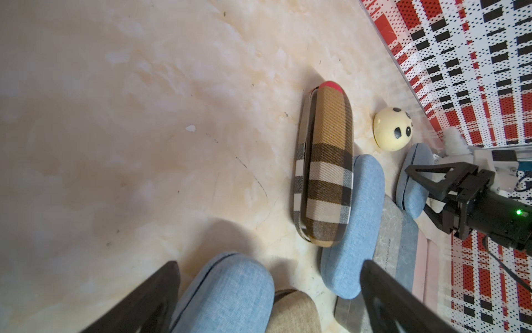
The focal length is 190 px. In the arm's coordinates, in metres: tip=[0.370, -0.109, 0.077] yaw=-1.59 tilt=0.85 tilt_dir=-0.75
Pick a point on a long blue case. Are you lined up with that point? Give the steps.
Long blue case: at (230, 289)
Where the gripper would land if it went straight down: (229, 248)
Offset right in the picture ≈ -0.005 m
Offset up in the picture ≈ -0.019 m
Picture right, in the arm's axes = (cos(yaw), sin(yaw)) = (cos(-1.59), sin(-1.59)) = (-0.019, -1.000)
Picture up, in the arm's axes = (-sin(yaw), cos(yaw)) = (1.000, -0.019)
Move = offset right × picture right + offset up × picture up = -0.005 × (-0.019, -1.000) + (-0.019) × (1.000, -0.019) = (-0.019, 0.005) m
Target = tip + move = (0.370, -0.109) + (-0.019, 0.005) = (0.351, -0.104) m
Length of the move = √((-0.019)² + 0.005²) = 0.01965 m
Lined up (within 0.02 m)? 0.01965 < 0.02, so yes
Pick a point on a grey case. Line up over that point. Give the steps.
Grey case: at (394, 231)
Where the gripper would land if it went straight down: (229, 248)
Offset right in the picture ≈ 0.238 m
Offset up in the picture ≈ -0.016 m, ignoring height (the point only appears above the landing spot because of the viewpoint)
Picture right, in the arm's axes = (cos(yaw), sin(yaw)) = (cos(-1.59), sin(-1.59)) = (-0.019, -1.000)
Picture up, in the arm's axes = (-sin(yaw), cos(yaw)) = (1.000, -0.019)
Move = offset right × picture right + offset up × picture up = 0.238 × (-0.019, -1.000) + (-0.016) × (1.000, -0.019) = (-0.021, -0.238) m
Target = tip + move = (0.370, -0.109) + (-0.021, -0.238) = (0.349, -0.347) m
Length of the move = √((-0.021)² + (-0.238)²) = 0.239 m
Already lined up (within 0.02 m)? 0.239 ≥ 0.02, so no
